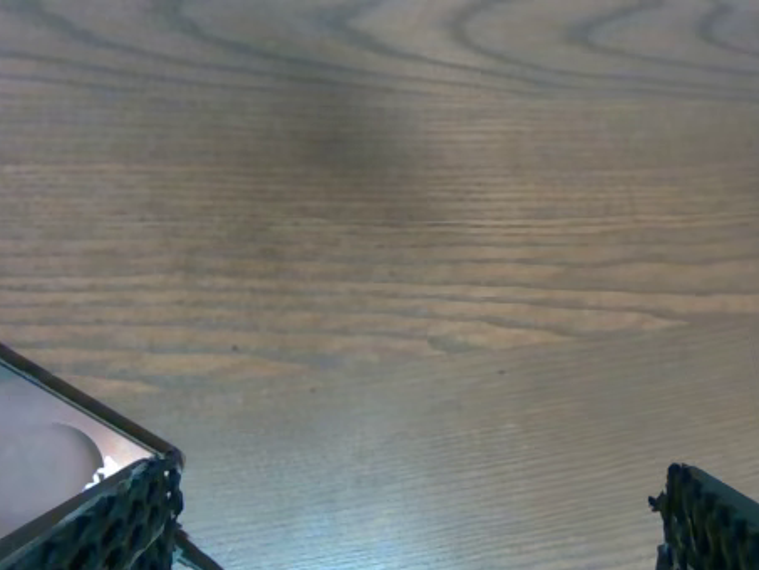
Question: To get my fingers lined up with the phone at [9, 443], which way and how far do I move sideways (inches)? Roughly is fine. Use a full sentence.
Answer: Compared with the fingertips, the phone at [9, 443] sits off to the side by 9 in left.

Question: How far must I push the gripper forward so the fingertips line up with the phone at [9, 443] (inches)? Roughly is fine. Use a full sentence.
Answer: The fingertips would draw level with the phone at [9, 443] after a forward move of 6 in.

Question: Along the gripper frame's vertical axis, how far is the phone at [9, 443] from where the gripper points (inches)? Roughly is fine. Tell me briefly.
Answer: It's 5 in down in the gripper's frame.

